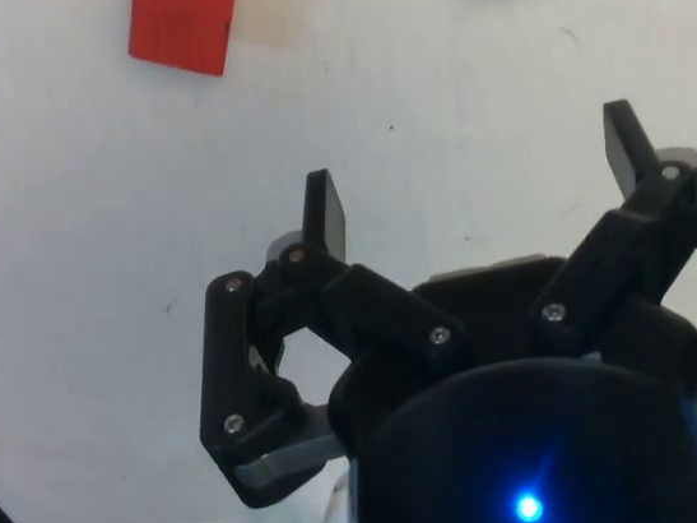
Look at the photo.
Find the distance between the red cube near (184, 7) and the camera. Tell me briefly.
Answer: About 15.5 in.
distance from camera to the spot at pixel (530, 15)? Tell me briefly.
Answer: Looks like 17.9 in.
In this picture, how far from the camera is the spot at pixel (135, 496)? Tell me briefly.
Answer: It's roughly 28.5 in from the lens.
